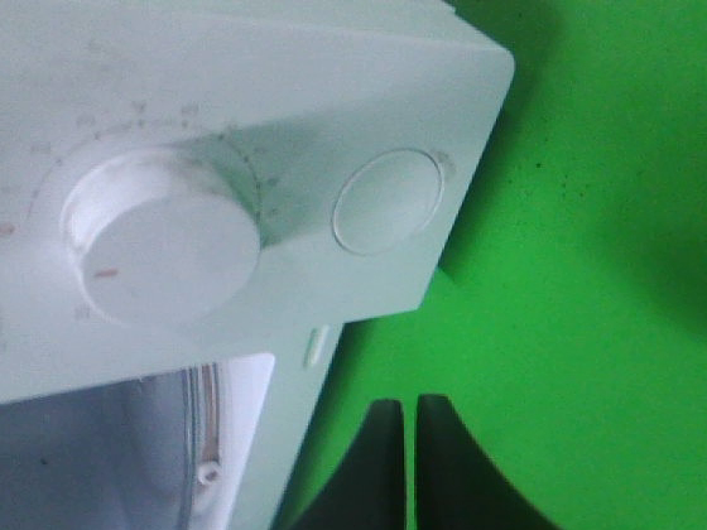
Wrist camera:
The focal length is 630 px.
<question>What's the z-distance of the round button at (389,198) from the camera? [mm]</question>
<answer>That's 162 millimeters.</answer>
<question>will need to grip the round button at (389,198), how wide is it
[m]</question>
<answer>I'd estimate 0.032 meters.</answer>
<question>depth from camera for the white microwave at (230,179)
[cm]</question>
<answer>13.5 centimeters, roughly.</answer>
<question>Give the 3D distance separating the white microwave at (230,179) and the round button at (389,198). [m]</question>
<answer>My estimate is 0.043 meters.</answer>
